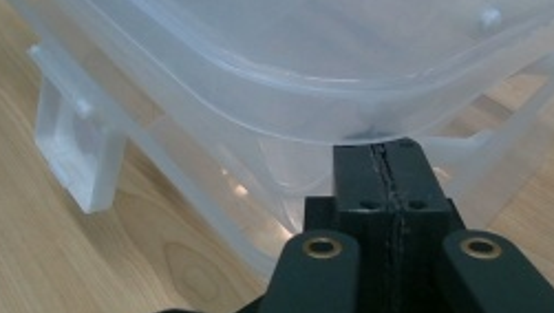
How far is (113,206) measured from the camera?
0.295 meters

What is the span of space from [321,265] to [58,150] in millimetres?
210

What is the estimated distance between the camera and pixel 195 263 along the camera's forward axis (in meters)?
0.262

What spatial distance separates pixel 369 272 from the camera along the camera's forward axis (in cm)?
8.2

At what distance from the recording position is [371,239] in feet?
0.268

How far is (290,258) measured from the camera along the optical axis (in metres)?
0.072

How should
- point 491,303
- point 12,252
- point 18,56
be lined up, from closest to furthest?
point 491,303, point 12,252, point 18,56

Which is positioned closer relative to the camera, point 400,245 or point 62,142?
point 400,245

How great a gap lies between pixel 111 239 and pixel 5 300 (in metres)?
0.059

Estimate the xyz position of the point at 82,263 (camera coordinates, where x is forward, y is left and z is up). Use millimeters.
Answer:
(275, 104, -58)

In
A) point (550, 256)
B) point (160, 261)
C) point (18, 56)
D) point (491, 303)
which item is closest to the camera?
point (491, 303)

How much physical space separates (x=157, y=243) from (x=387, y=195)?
209 mm

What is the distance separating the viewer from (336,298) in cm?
6.2

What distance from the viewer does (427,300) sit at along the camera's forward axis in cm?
8.1

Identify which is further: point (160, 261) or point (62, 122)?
point (160, 261)

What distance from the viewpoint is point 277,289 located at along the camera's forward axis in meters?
0.065

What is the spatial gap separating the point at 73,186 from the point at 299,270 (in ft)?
0.630

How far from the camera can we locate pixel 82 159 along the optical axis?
0.751 ft

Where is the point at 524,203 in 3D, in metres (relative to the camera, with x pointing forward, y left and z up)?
(0.242, -0.131, -0.025)

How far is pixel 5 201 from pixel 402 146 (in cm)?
27.4

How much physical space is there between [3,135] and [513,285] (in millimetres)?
362

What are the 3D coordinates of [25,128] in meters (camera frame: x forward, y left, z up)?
(0.349, 0.171, 0.019)

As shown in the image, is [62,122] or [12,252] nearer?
[62,122]
